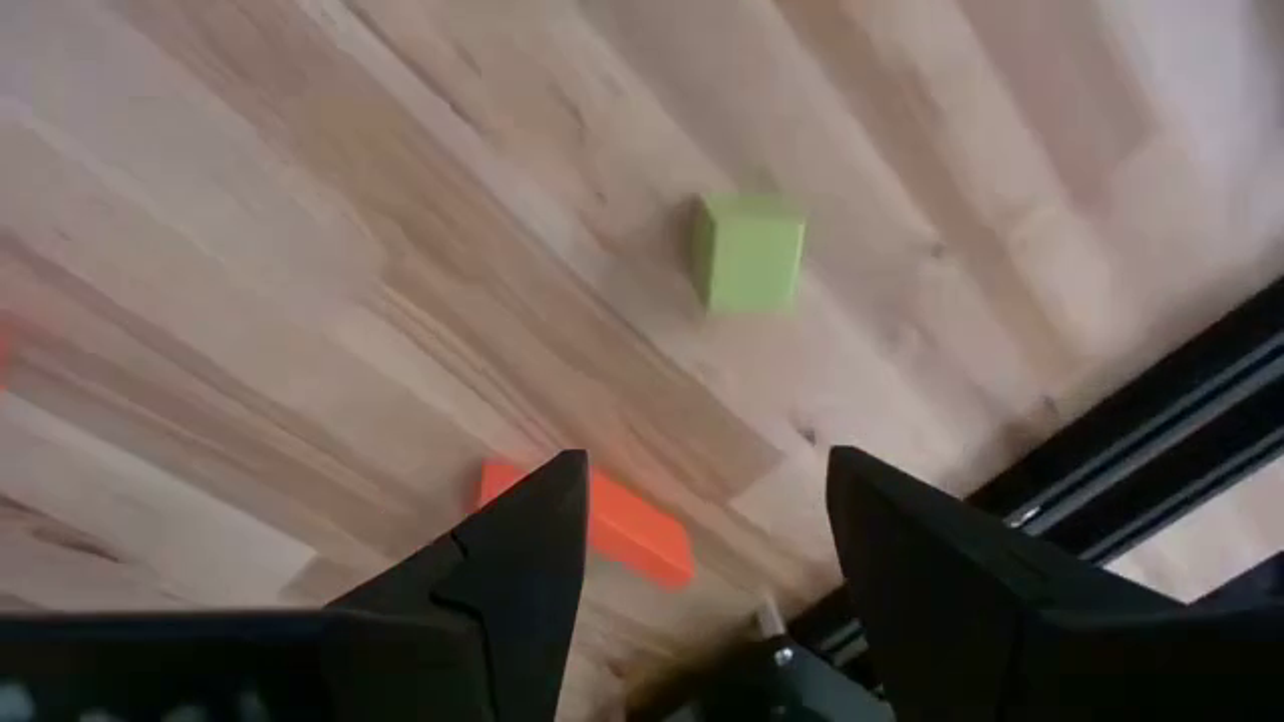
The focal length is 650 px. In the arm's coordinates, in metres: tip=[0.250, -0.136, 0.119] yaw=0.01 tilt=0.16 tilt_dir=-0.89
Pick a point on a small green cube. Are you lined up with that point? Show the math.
Small green cube: pixel (751, 251)
Going straight down, the gripper lands at: (648, 239)
Gap right in the picture ~ 0.029 m
Gap up in the picture ~ 0.004 m
Picture right, in the arm's axes = (cos(yaw), sin(yaw)) = (cos(0.01), sin(0.01)) = (1.000, 0.010)
Picture up, in the arm's axes = (-sin(yaw), cos(yaw)) = (-0.010, 1.000)
Move = gap right * picture right + gap up * picture up = 0.029 * (1.000, 0.010) + 0.004 * (-0.010, 1.000) = (0.029, 0.004) m
Target = tip + move = (0.250, -0.136) + (0.029, 0.004) = (0.279, -0.132) m
Length of the move = sqrt(0.029**2 + 0.004**2) = 0.029 m
Lined up (within 0.02 m)? 0.029 >= 0.02, so no
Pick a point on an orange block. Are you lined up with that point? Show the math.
Orange block: pixel (612, 526)
Going straight down, the gripper lands at: (648, 239)
Gap right in the picture ~ -0.016 m
Gap up in the picture ~ -0.105 m
Picture right, in the arm's axes = (cos(yaw), sin(yaw)) = (cos(0.01), sin(0.01)) = (1.000, 0.010)
Picture up, in the arm's axes = (-sin(yaw), cos(yaw)) = (-0.010, 1.000)
Move = gap right * picture right + gap up * picture up = -0.016 * (1.000, 0.010) + (-0.105) * (-0.010, 1.000) = (-0.015, -0.105) m
Target = tip + move = (0.250, -0.136) + (-0.015, -0.105) = (0.235, -0.241) m
Length of the move = sqrt((-0.015)**2 + (-0.105)**2) = 0.106 m
Lined up (within 0.02 m)? 0.106 >= 0.02, so no
